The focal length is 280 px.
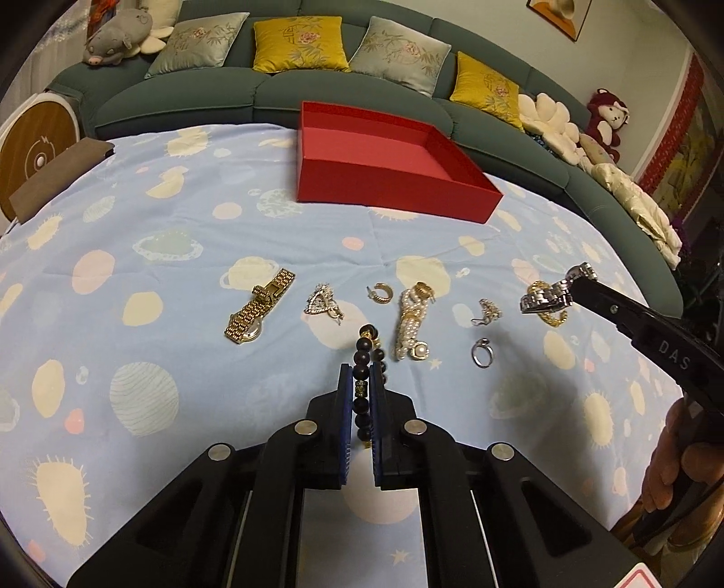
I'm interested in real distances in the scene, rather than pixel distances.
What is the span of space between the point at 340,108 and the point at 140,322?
42.0 centimetres

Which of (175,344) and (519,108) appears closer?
(175,344)

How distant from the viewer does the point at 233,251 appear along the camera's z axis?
208 mm

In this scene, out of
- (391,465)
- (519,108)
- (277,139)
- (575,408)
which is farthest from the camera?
(519,108)

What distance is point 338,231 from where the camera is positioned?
25.1 cm

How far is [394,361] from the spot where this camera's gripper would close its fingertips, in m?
0.06

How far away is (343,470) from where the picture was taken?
2.72 inches

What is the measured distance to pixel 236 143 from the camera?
0.32 meters

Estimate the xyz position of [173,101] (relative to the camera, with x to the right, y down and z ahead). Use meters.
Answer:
(-0.642, -0.686, 0.593)

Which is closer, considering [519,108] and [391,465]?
[391,465]

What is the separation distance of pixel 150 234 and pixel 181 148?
187 mm

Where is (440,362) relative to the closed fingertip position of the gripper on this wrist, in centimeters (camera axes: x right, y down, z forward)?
(5.5, 0.7, 6.3)

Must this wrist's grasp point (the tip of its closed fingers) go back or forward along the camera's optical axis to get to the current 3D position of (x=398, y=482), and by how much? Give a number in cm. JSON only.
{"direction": "back", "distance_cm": 6.4}

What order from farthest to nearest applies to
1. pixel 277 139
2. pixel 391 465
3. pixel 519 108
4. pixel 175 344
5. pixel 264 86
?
1. pixel 519 108
2. pixel 264 86
3. pixel 277 139
4. pixel 175 344
5. pixel 391 465

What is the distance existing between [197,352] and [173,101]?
999 millimetres

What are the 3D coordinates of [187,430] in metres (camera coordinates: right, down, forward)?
(-0.099, 0.071, 0.123)

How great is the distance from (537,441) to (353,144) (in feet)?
1.45

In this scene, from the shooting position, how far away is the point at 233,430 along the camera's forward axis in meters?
0.13

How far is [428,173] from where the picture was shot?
385mm

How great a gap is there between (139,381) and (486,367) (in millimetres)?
245

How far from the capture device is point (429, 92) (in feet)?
3.30

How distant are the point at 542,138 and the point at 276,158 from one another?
1.46 meters

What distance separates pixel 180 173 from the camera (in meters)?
0.26

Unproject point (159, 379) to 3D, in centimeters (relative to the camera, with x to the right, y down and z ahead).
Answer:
(-12.4, 4.6, 13.4)

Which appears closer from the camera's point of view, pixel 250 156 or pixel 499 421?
pixel 499 421

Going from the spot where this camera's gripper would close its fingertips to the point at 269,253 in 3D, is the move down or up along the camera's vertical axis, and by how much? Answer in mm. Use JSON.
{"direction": "up", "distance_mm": 76}

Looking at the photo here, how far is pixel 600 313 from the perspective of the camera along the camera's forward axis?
13.1 centimetres
